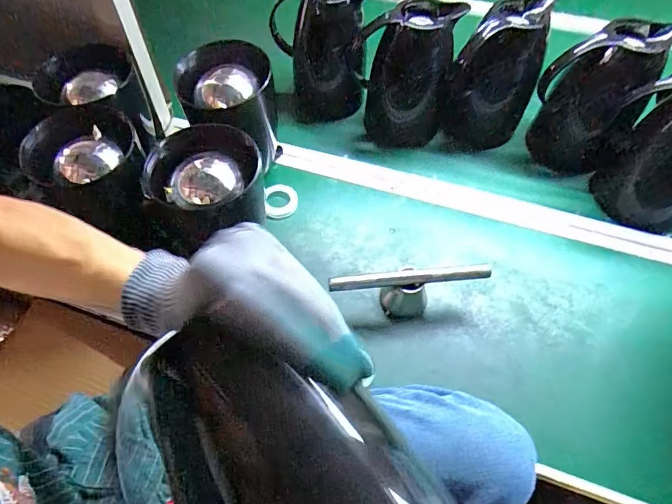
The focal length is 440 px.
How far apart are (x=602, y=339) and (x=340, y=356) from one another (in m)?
0.503

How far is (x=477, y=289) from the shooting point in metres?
0.622

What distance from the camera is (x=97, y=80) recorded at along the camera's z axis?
572 mm

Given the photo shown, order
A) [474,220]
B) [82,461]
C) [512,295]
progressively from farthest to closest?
1. [474,220]
2. [512,295]
3. [82,461]

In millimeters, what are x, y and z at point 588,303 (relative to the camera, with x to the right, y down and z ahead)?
(334, 69, 617)

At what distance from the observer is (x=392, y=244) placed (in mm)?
650

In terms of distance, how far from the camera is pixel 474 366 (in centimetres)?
55.6

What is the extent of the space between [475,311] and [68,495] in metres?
0.496

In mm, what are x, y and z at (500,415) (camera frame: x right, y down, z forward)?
(146, 146, 407)

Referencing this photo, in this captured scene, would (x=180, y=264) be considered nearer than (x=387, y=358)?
Yes

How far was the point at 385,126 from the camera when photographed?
76.5 centimetres

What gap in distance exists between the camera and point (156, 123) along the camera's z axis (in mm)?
677

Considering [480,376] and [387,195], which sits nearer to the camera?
[480,376]

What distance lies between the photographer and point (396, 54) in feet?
2.233

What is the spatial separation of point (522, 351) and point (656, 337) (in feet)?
0.548

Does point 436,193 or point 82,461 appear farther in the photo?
point 436,193

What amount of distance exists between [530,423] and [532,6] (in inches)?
22.76

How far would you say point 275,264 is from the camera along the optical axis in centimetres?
23.7

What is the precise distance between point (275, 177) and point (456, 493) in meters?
0.506

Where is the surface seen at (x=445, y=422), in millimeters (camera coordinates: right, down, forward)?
(94, 147, 390)

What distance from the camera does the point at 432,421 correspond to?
391 millimetres

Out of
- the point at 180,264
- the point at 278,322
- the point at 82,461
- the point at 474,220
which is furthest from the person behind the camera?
the point at 474,220

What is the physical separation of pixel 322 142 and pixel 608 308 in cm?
50.4
